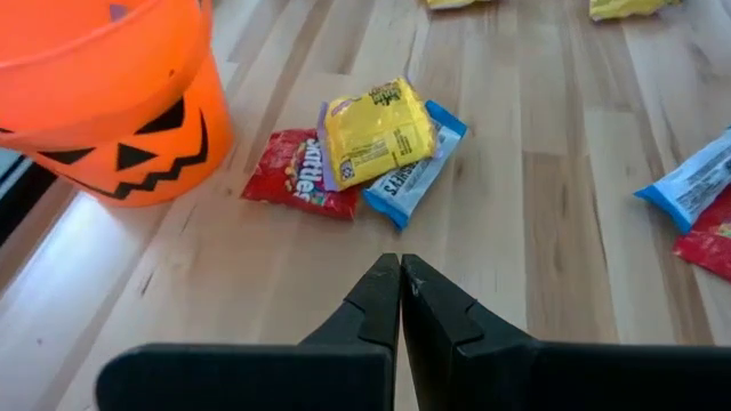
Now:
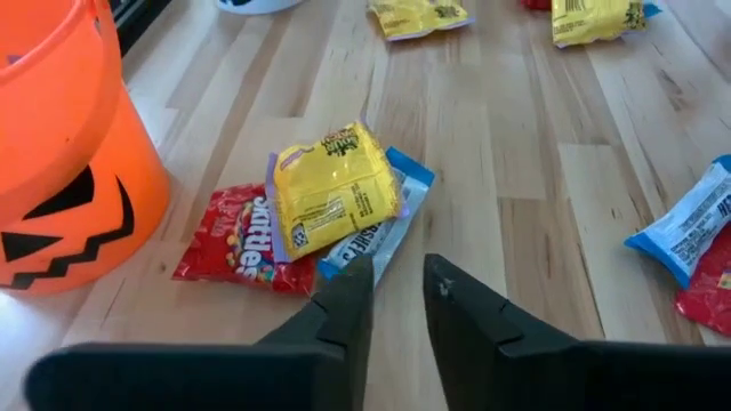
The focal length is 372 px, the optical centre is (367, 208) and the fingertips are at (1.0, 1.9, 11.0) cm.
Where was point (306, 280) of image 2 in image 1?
[352, 206]
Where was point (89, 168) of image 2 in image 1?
[183, 99]
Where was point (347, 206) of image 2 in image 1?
[390, 146]
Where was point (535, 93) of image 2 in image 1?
[566, 60]
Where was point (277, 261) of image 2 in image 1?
[327, 189]
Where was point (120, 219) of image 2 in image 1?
[199, 147]
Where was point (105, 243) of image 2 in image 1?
[186, 166]
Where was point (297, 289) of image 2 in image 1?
[343, 214]
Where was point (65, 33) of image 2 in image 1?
out of view
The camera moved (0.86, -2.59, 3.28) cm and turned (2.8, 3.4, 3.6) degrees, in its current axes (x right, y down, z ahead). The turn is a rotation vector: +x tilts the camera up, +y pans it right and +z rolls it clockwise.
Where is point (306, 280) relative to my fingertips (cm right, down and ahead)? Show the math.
In image 1: (352, 206)
Lens distortion: small
With the camera's turn undone = (352, 206) rotated by (-2.8, -3.4, -3.6) degrees = (330, 226)
Disparity in y = 226 - 280 = -54 px
Pixels from centre = 226 - 208 = 18 px
Depth = (focal length * move down - pixels from centre * move ahead) / disparity = (372 * (-2.59) - 18 * 3.28) / (-54) = (-963.48 - 59.04) / (-54) = -1022.52 / (-54) = 18.9 cm
Right of the camera = (x - centre x) * depth / focal length = (306 - 367) * 18.9 / 372 = -3.1 cm
Down from the camera = (y - centre y) * depth / focal length = (280 - 208) * 18.9 / 372 = 3.7 cm
From the fingertips = (right, down, depth) - fingertips = (-3.1, 3.7, 18.9) - (1.0, 1.9, 11.0) = (-4.1, 1.8, 7.9) cm
Between the fingers? no
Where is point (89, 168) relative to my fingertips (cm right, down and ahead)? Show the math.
In image 1: (183, 99)
Lens distortion: small
With the camera's turn undone = (183, 99) rotated by (-2.8, -3.4, -3.6) degrees = (151, 128)
Disparity in x = 151 - 89 = 62 px
Pixels from centre = 151 - 367 = -216 px
Depth = (focal length * move right - pixels from centre * move ahead) / disparity = (372 * 0.86 - (-216) * 3.28) / 62 = (319.92 - (-708.48)) / 62 = 1028.4 / 62 = 16.6 cm
Right of the camera ≈ -12.6 cm
Down from the camera ≈ -1.8 cm
From the fingertips = (right, down, depth) - fingertips = (-12.6, -1.8, 16.6) - (1.0, 1.9, 11.0) = (-13.6, -3.7, 5.6) cm
Between the fingers? no
